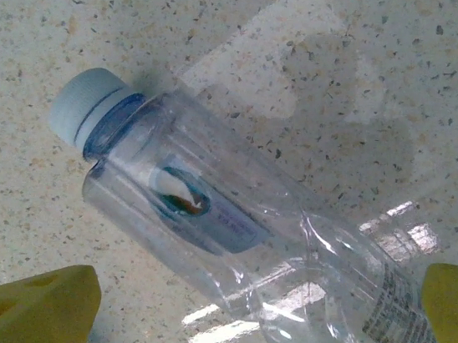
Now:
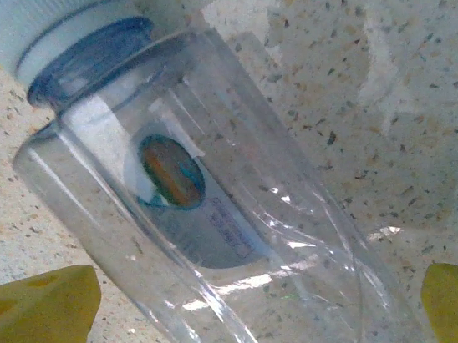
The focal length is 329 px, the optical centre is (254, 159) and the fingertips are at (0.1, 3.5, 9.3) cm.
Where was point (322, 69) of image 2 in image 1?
[265, 107]
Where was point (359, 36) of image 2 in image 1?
[287, 84]
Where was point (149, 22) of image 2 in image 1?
[142, 95]
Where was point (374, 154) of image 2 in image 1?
[309, 163]
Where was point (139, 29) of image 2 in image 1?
[137, 100]
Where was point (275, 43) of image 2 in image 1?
[233, 92]
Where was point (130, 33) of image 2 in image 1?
[133, 103]
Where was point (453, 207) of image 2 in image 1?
[370, 198]
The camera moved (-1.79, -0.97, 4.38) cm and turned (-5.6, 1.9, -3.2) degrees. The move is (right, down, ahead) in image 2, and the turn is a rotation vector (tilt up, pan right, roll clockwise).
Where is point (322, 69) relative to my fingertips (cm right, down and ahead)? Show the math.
In image 1: (265, 107)
Lens distortion: small
Corrected for the turn = (265, 107) rotated by (5.6, -1.9, 3.2) degrees = (258, 74)
Disparity in x = 258 - 322 = -64 px
Pixels from centre = 258 - 254 = 4 px
Depth = (focal length * move right - pixels from centre * move ahead) / disparity = (329 * (-1.79) - 4 * 4.38) / (-64) = (-588.91 - 17.52) / (-64) = -606.43 / (-64) = 9.5 cm
Right of the camera = (x - centre x) * depth / focal length = (322 - 254) * 9.5 / 329 = 2.0 cm
Down from the camera = (y - centre y) * depth / focal length = (69 - 159) * 9.5 / 329 = -2.6 cm
Offset = (right, down, depth) - fingertips = (2.0, -2.6, 9.5) - (0.1, 3.5, 9.3) = (1.9, -6.1, 0.2) cm
Is that point where the fingertips would close? no
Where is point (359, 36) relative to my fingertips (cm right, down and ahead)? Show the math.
In image 1: (287, 84)
Lens distortion: small
Corrected for the turn = (287, 84) rotated by (5.6, -1.9, 3.2) degrees = (282, 51)
Disparity in x = 282 - 359 = -77 px
Pixels from centre = 282 - 254 = 28 px
Depth = (focal length * move right - pixels from centre * move ahead) / disparity = (329 * (-1.79) - 28 * 4.38) / (-77) = (-588.91 - 122.64) / (-77) = -711.55 / (-77) = 9.2 cm
Right of the camera = (x - centre x) * depth / focal length = (359 - 254) * 9.2 / 329 = 2.9 cm
Down from the camera = (y - centre y) * depth / focal length = (36 - 159) * 9.2 / 329 = -3.4 cm
Offset = (right, down, depth) - fingertips = (2.9, -3.4, 9.2) - (0.1, 3.5, 9.3) = (2.8, -6.9, -0.1) cm
Is that point where the fingertips would close? no
